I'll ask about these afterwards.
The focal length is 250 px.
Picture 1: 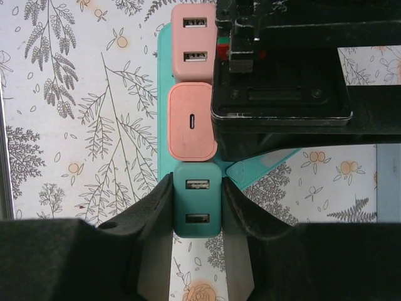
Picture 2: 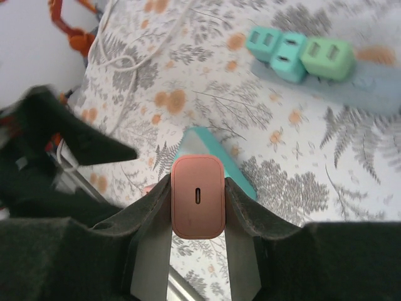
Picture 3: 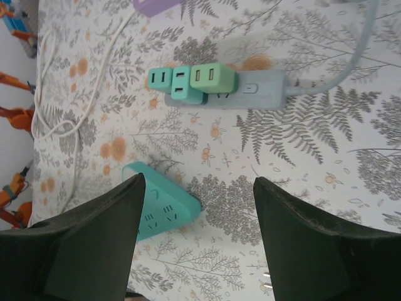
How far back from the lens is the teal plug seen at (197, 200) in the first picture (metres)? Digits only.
0.126
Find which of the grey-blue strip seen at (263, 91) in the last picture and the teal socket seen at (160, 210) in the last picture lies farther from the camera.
teal socket
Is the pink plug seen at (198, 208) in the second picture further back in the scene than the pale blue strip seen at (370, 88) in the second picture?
No
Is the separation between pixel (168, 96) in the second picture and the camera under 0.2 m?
No
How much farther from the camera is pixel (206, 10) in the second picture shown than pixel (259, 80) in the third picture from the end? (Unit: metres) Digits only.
0.328
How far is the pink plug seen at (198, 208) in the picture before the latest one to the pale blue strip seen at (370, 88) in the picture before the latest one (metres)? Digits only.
0.228
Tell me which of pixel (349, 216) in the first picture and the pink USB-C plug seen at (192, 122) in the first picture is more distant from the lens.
pixel (349, 216) in the first picture
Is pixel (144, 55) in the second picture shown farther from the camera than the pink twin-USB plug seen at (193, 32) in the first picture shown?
Yes
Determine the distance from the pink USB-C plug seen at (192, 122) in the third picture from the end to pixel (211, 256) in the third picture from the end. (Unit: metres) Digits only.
0.135
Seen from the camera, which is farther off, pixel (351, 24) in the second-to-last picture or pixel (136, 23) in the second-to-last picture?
pixel (136, 23) in the second-to-last picture
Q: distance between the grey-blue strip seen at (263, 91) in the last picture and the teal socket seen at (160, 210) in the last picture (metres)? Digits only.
0.218
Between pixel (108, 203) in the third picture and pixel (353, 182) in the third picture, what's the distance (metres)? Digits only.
0.252
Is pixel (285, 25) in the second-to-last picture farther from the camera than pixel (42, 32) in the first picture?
Yes
